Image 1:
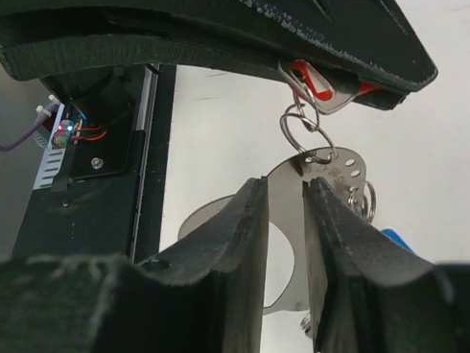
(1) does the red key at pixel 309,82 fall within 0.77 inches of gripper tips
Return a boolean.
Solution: False
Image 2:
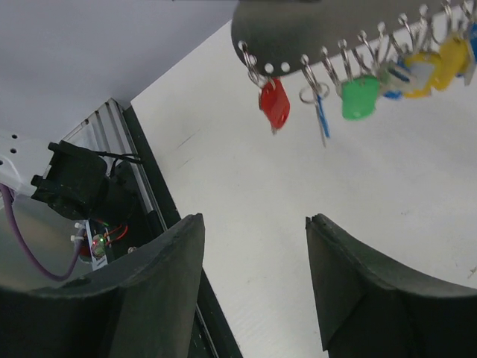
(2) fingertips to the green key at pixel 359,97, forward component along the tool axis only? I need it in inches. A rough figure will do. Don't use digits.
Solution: Two inches.
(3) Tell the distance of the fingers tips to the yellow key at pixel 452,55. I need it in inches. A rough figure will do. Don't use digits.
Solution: Five inches.
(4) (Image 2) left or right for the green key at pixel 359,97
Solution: Right.
